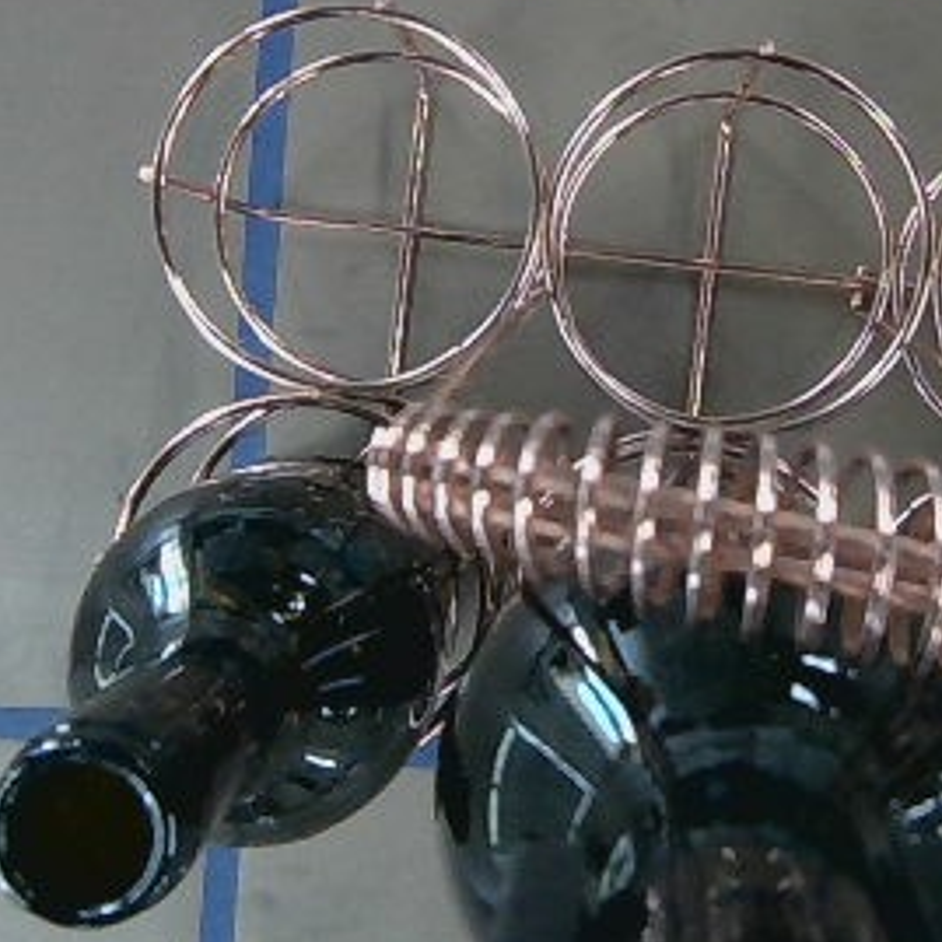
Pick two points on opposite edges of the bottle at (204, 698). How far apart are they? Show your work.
Physical size ~ 6.5 cm
Opposite edges: (82, 596), (343, 814)
Size in the image = sqrt((343 - 82)**2 + (814 - 596)**2) = 340 px
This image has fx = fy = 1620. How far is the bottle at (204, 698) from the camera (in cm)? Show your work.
Depth = focal length * physical size / size in the image = 1620 * 6.5 / 340 = 31.0 cm
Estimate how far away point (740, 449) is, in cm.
16.6
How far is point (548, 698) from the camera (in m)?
0.202
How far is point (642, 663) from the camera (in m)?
0.194
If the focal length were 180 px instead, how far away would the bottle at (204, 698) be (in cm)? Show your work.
Depth = focal length * physical size / size in the image = 180 * 6.5 / 340 = 3.4 cm
